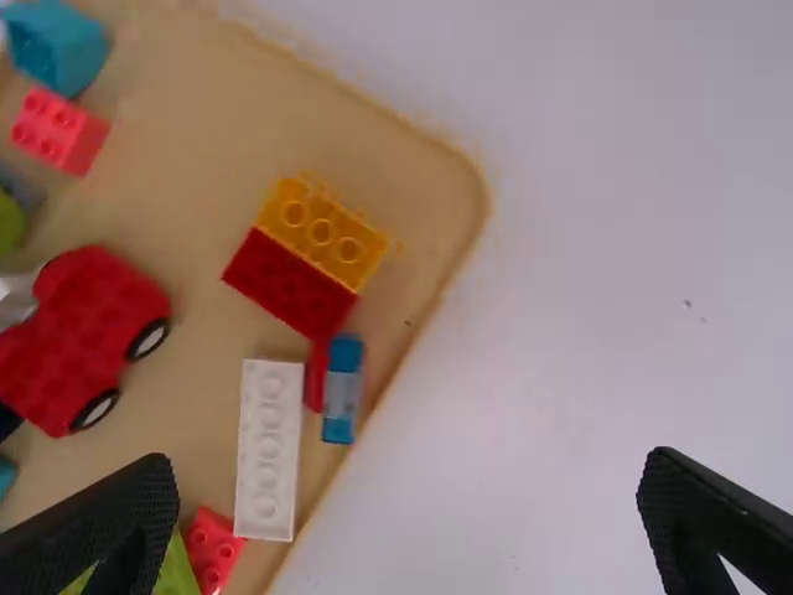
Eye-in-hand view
- Within 3 centimeters, is the end effector aimed at the dark red brick @ (290, 283)?
= No
- Within 2 centimeters, is the end effector aimed at the yellow brick @ (325, 232)?
= No
- How far is the red car @ (88, 335) laterally from where the fingertips are in cm? Number only. Use signs: + is right.
= -16.5
- How far is the long white brick @ (269, 449) displaced sideways from the gripper fingers in cm? Number only. Count right as positive.
= -7.4
- With 7 centimeters more along my pointing direction, would I still be short of the yellow brick @ (325, 232)?
= Yes
- If we only count the gripper's forward direction, how far is the long white brick @ (269, 449) from the fingertips in cm? Number only.
= 12.5
